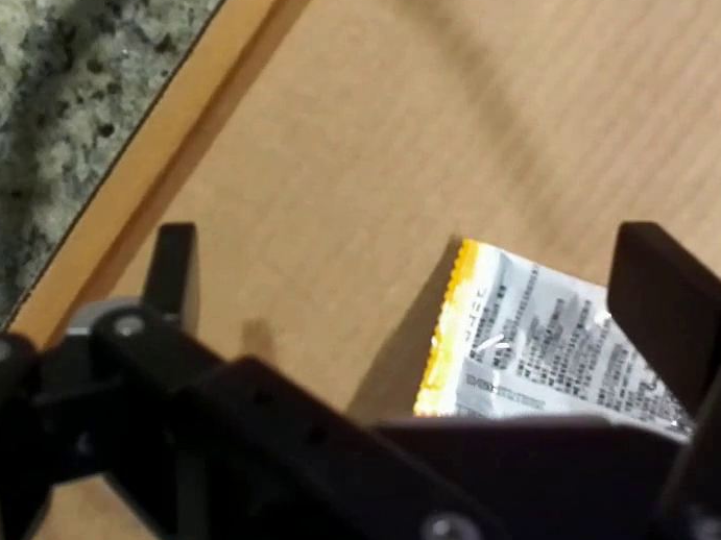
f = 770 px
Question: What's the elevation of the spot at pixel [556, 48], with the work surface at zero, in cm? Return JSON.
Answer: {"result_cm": 0.0}

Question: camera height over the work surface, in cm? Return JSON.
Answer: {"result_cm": 23.7}

